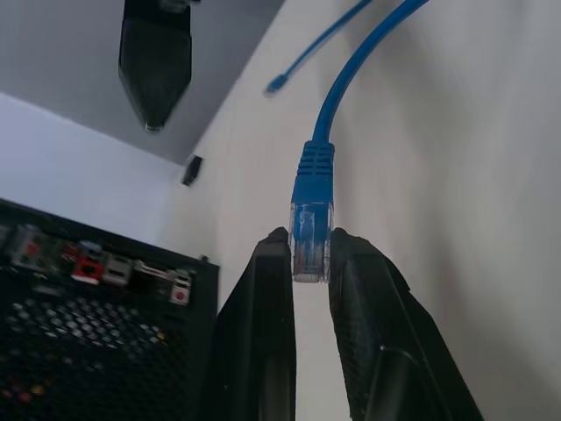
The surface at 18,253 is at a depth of 10.4 in.
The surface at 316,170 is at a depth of 4.2 in.
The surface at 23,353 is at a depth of 8.8 in.
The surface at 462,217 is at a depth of 5.4 in.
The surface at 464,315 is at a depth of 4.9 in.
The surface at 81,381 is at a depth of 9.1 in.
